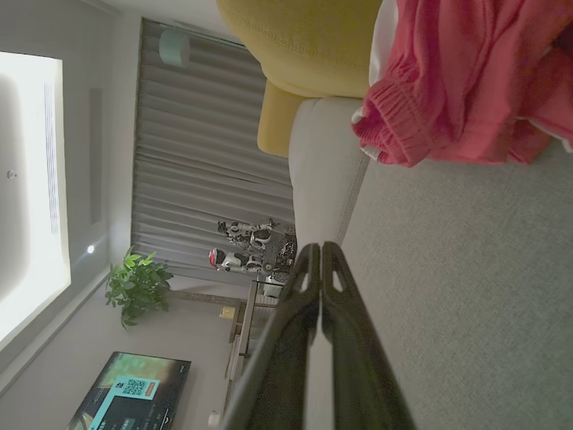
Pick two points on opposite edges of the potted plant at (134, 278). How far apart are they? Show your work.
Real span ≈ 69.4 cm
Endpoints: (124, 256), (149, 311)
Span in pixels = √((149 - 124)² + (311 - 256)²) = 60 px
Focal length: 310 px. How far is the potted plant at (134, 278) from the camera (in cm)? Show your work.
Depth = focal length × real span / span in pixels = 310 × 69.4 / 60 = 358.6 cm
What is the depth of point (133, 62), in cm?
329.7
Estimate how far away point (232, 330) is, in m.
3.229
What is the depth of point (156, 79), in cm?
344.7
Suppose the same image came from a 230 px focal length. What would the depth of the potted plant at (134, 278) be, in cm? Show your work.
Depth = focal length × real span / span in pixels = 230 × 69.4 / 60 = 266.0 cm
